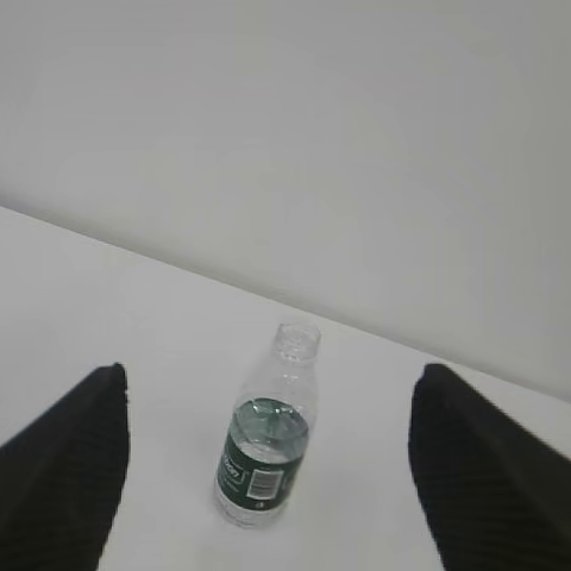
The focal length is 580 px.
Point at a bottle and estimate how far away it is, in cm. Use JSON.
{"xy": [276, 405], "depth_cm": 39.2}
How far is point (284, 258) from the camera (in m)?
0.69
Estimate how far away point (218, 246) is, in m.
0.72
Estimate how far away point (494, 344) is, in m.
0.66
